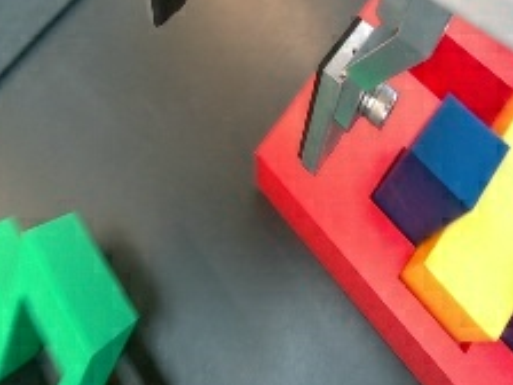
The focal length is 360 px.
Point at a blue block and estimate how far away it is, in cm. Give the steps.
Pixel: (454, 145)
Edge pixels: (438, 176), (484, 125)
Apparent size = √((484 − 438)² + (176 − 125)²) = 69 px
Physical size ≈ 2.9 cm
Depth = focal length × physical size ÷ apparent size = 360 × 2.9 ÷ 69 = 15.1 cm
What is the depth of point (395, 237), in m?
0.20
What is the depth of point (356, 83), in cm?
10.6
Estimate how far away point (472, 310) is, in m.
0.16
